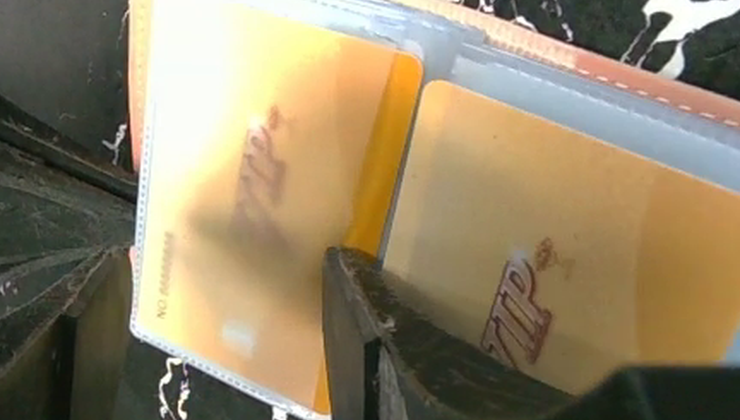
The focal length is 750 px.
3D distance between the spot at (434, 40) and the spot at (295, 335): 70 millimetres
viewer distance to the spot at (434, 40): 130 millimetres
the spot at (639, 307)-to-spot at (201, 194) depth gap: 42 millimetres
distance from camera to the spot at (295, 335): 162 millimetres
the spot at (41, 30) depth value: 197 millimetres
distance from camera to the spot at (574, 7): 123 millimetres
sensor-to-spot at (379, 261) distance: 144 millimetres
